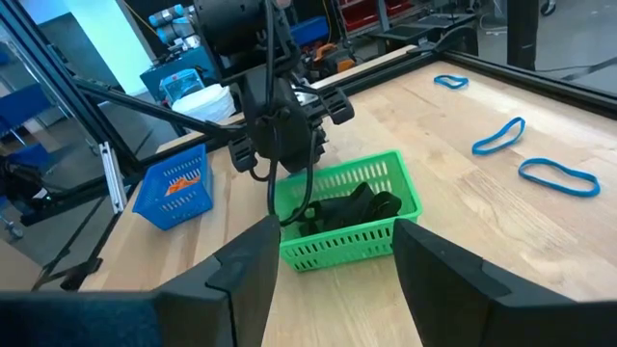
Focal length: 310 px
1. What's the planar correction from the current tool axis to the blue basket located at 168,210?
left by 22.7 cm; down by 16.0 cm
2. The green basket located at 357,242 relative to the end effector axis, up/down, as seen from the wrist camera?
down by 10.6 cm
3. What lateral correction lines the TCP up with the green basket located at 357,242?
right by 3.3 cm
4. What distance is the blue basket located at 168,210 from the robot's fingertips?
42.9 cm
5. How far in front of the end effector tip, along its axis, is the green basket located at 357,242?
15.8 cm
